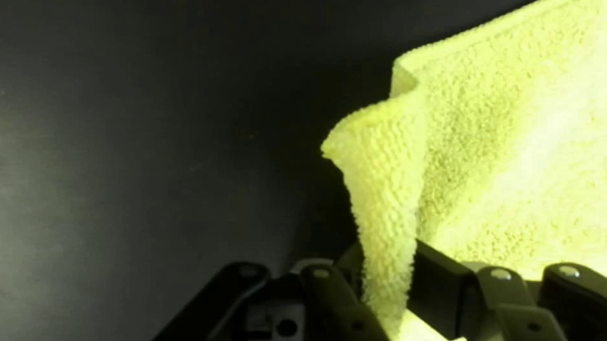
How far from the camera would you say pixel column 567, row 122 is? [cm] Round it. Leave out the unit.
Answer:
19
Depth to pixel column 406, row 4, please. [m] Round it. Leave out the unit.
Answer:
0.18
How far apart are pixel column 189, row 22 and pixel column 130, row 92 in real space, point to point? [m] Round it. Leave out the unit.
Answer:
0.04
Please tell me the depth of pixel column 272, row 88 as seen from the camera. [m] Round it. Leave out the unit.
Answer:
0.19
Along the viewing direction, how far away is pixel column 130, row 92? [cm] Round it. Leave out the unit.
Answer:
18
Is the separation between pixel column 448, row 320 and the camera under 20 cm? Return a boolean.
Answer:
True
